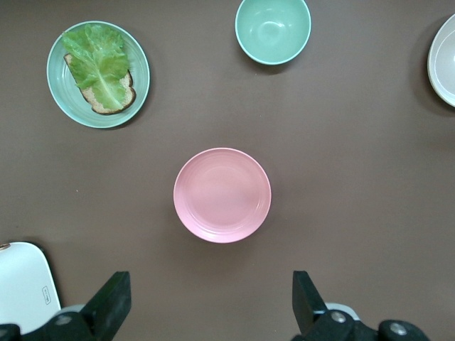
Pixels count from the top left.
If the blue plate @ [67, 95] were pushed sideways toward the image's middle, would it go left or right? Right.
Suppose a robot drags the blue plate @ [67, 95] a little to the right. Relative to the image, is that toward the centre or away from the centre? Toward the centre.
